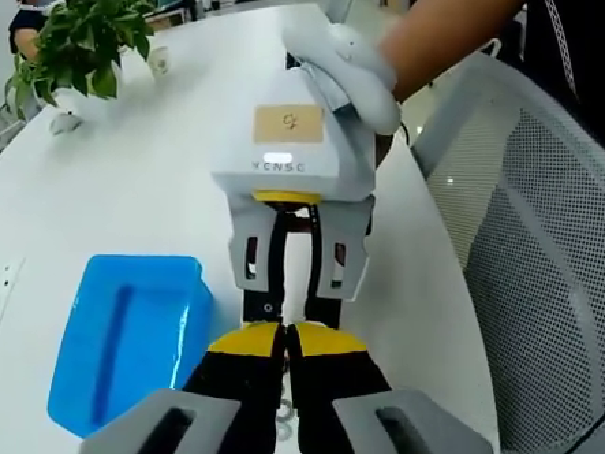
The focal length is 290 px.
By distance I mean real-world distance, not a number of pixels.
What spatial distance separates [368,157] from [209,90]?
0.538 m

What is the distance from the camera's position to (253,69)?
597mm

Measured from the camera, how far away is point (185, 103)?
1.684 feet

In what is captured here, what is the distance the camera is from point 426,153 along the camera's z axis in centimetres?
35.5

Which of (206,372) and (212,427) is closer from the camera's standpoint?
(212,427)

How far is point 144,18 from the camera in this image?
1.315 ft

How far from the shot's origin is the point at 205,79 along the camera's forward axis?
0.586 m

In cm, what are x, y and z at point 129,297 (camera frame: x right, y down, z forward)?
(-17.4, 7.7, 25.0)

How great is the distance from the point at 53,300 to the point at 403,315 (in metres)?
0.382

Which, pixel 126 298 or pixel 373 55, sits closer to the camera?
pixel 373 55

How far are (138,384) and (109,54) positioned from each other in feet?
1.873

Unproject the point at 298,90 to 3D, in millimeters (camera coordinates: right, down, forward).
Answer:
(-1, -50, 99)

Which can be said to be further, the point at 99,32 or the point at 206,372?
the point at 99,32

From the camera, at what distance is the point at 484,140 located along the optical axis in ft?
0.904

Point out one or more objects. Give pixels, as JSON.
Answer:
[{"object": "grey mesh chair", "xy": [566, 272]}]

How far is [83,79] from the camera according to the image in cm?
38.2

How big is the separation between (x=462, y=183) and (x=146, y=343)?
1.267 ft

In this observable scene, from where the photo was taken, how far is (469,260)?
1.012 ft
